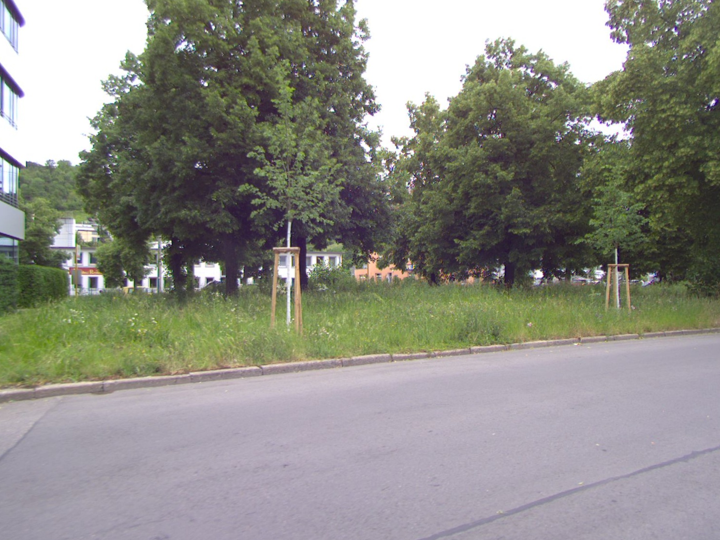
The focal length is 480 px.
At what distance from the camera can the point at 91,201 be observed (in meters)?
27.4

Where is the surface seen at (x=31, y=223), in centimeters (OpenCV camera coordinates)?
(-3456, -469, 4808)

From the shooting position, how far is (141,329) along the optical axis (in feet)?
29.1

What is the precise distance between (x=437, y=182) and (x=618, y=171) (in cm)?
1039

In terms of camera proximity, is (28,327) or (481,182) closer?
(28,327)

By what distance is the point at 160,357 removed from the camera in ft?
21.0

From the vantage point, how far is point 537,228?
23.6 meters

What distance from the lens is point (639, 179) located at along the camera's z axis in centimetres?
1961

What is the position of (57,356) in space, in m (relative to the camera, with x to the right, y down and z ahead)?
(-4.18, 1.15, 6.33)

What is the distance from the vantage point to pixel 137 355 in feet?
22.0

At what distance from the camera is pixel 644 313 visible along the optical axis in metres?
14.3

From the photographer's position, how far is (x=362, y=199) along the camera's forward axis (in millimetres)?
19516

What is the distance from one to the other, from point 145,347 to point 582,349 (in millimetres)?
8256

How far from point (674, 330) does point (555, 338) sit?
520cm

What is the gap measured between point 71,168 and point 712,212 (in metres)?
29.7

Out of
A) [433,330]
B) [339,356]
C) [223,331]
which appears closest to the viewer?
[223,331]

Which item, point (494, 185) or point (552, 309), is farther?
point (494, 185)

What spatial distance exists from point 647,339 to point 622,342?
41.2 inches

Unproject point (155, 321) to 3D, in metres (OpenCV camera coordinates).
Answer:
(-4.02, 0.98, 9.12)

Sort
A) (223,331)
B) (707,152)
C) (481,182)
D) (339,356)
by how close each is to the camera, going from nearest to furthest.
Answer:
(223,331)
(339,356)
(707,152)
(481,182)

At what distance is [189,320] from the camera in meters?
9.84

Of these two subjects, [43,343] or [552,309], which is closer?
[43,343]

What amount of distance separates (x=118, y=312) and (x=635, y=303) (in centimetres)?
1662
